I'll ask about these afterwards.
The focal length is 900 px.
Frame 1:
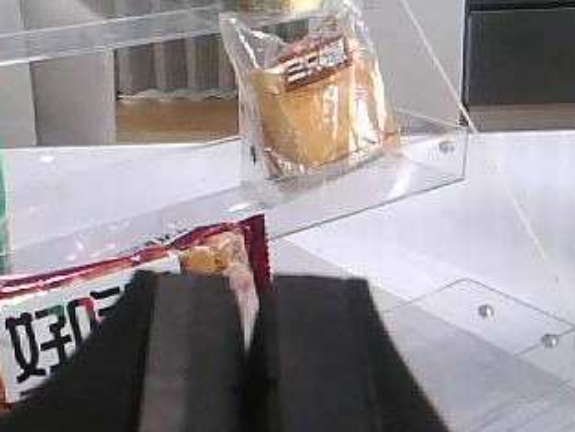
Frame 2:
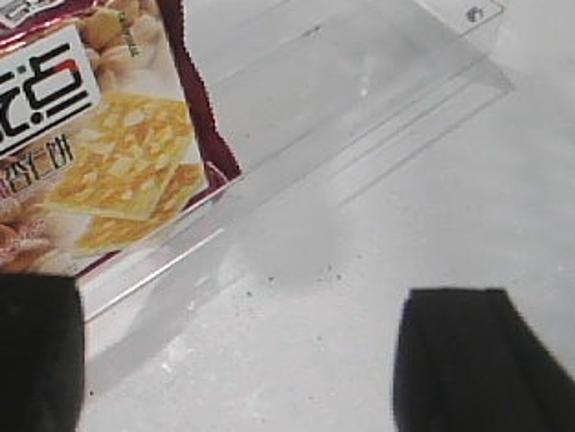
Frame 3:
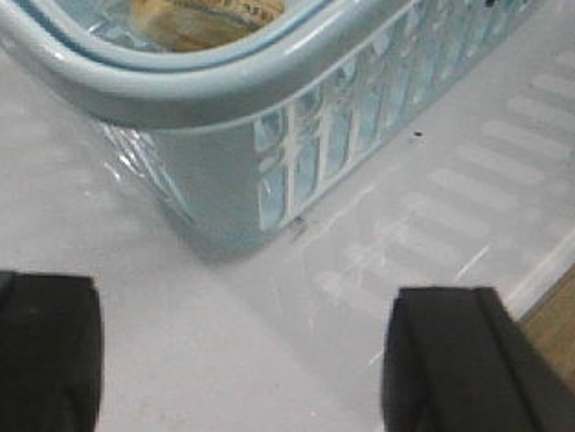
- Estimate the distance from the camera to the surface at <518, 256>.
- 41.1 cm
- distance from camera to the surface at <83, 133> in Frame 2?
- 33.5 cm
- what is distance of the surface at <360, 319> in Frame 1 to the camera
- 10.6 cm
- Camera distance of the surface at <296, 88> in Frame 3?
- 26.0 cm
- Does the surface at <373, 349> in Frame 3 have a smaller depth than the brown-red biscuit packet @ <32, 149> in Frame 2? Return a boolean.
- False
